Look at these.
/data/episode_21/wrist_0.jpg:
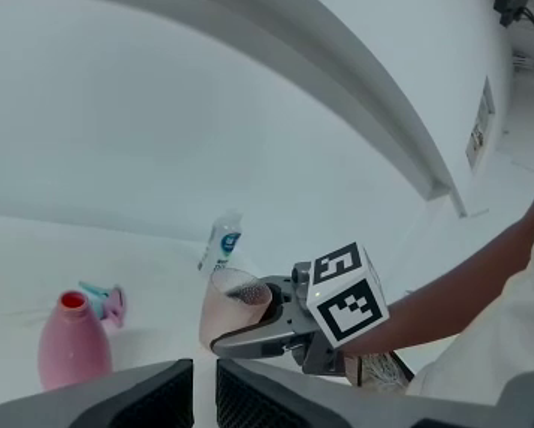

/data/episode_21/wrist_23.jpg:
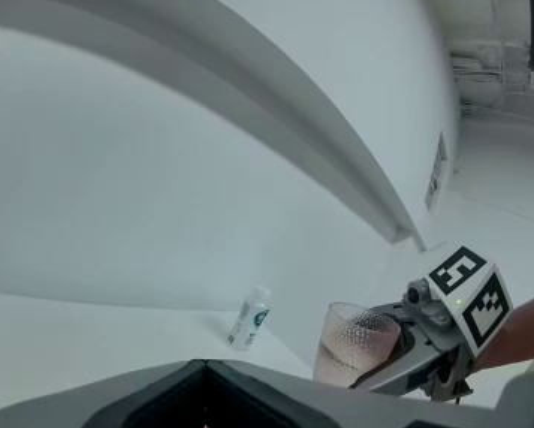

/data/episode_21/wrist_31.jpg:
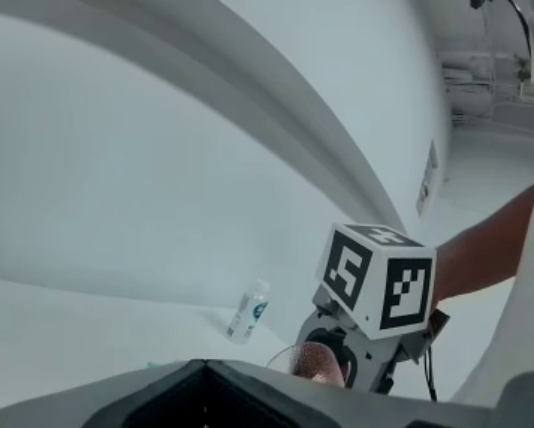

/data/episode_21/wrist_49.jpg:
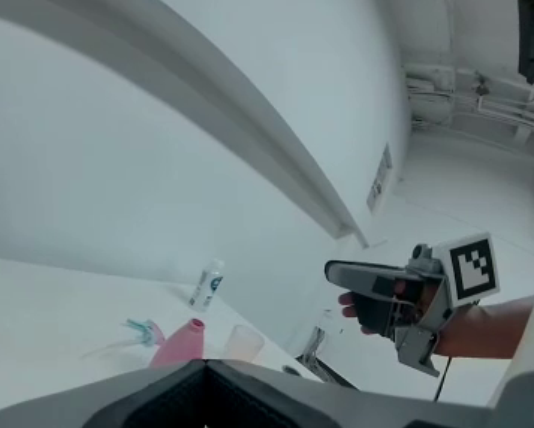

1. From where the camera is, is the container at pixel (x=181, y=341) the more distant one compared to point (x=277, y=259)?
nope
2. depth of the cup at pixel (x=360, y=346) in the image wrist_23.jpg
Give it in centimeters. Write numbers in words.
nineteen centimetres
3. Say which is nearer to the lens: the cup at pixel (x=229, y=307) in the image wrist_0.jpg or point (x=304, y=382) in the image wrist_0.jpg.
point (x=304, y=382) in the image wrist_0.jpg
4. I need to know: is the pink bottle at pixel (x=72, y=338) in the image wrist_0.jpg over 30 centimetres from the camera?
nope
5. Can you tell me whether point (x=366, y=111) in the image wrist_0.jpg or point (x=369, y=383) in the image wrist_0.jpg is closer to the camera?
point (x=366, y=111) in the image wrist_0.jpg
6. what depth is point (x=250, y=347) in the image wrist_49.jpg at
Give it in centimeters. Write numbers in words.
forty-four centimetres
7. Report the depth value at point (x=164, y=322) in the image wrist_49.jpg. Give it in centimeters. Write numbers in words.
forty-eight centimetres
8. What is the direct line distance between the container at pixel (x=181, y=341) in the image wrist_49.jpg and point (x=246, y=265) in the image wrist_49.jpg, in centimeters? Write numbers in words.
eighty-six centimetres
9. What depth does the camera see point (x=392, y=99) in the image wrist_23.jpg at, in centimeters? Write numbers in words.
ninety-one centimetres
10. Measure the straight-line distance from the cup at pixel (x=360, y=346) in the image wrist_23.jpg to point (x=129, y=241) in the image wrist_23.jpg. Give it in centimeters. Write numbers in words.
fifty-two centimetres
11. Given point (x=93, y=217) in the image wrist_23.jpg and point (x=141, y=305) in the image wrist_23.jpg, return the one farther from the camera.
point (x=141, y=305) in the image wrist_23.jpg
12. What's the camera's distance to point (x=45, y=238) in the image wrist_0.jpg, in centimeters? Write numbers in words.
thirty-four centimetres
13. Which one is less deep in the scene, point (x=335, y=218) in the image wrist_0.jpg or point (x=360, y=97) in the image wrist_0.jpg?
point (x=360, y=97) in the image wrist_0.jpg
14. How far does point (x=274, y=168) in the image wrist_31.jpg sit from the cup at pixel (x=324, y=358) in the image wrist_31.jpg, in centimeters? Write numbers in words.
sixty-six centimetres
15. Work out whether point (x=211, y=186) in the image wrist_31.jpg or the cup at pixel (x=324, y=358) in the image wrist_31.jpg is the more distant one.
point (x=211, y=186) in the image wrist_31.jpg
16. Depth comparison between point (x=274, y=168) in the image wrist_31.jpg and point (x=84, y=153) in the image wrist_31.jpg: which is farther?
point (x=274, y=168) in the image wrist_31.jpg
